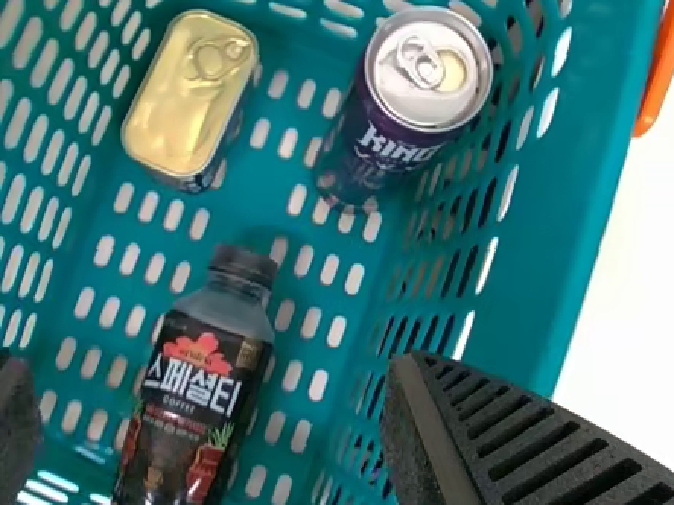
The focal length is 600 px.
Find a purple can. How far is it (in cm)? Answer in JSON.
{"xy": [376, 140], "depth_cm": 26.9}
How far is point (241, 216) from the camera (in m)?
0.40
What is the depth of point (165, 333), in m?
0.33
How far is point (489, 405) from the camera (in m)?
0.10
